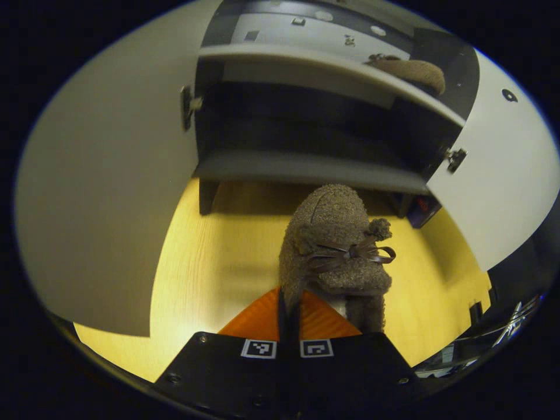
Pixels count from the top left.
Operator: How much more remote from the camera is the spot at column 437, row 256 than the yellow wood floor located at column 207, row 263 (cm)? Return JSON.
Robot: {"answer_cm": 6.3}
Operator: How much more remote from the camera is the spot at column 429, row 179 than the spot at column 294, row 298 (cm)? Return JSON.
Robot: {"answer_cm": 21.5}
Operator: How much more remote from the camera is the spot at column 394, row 265 than the spot at column 314, row 296 (cm)? Return JSON.
Robot: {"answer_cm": 21.8}
